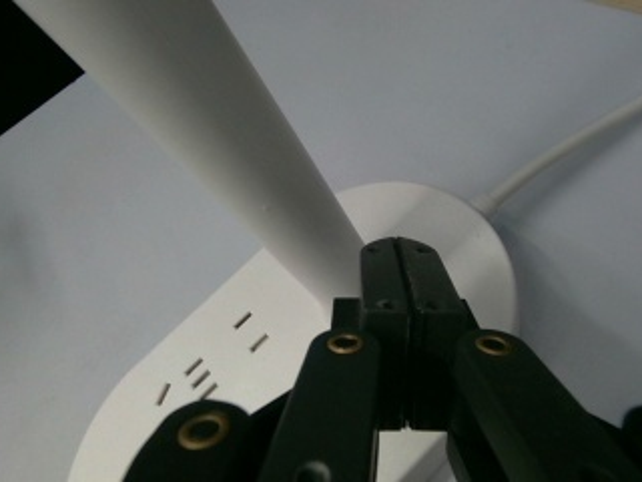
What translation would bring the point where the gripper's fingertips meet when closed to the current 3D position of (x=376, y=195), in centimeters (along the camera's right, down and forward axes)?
(0.5, -2.4, 6.0)

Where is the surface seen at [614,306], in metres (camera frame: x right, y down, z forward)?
(0.102, 0.023, 0.144)

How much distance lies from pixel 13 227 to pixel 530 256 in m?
0.347

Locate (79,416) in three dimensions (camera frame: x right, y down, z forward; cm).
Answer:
(-11.5, 8.4, 21.6)

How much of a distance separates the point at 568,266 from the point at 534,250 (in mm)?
14

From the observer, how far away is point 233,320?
168 mm

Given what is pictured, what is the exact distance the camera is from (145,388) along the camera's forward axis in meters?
0.168

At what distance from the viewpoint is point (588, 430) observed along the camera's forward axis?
1.95 inches

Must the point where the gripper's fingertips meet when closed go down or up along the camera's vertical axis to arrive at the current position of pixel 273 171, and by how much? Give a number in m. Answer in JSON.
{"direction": "up", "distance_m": 0.020}

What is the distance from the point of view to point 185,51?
6.7cm

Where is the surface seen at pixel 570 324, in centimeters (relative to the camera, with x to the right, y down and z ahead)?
(8.8, 2.9, 14.7)

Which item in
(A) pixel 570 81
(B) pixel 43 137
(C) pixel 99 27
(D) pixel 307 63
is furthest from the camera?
(B) pixel 43 137

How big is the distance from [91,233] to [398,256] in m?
0.252

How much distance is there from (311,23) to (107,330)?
0.239 meters

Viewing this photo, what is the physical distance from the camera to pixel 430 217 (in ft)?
0.511

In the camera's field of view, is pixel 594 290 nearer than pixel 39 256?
Yes

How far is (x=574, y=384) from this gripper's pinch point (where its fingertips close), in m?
0.083

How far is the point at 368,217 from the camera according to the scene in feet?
0.546

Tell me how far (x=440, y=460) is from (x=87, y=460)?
0.412 ft

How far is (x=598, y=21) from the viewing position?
203 millimetres

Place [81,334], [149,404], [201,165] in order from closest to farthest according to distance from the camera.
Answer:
[201,165], [149,404], [81,334]

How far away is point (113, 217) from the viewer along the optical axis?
28.7cm

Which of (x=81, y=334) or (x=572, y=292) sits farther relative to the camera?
(x=81, y=334)

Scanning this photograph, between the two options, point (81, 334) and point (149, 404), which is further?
point (81, 334)

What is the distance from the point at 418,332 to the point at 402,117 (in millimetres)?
175

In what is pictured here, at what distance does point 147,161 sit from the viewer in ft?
0.998

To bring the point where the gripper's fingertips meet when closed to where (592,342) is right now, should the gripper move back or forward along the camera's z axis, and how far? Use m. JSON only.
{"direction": "forward", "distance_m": 0.030}
